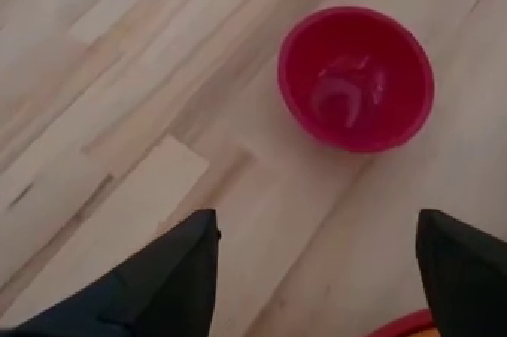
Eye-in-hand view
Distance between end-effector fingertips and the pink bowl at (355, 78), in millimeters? 298
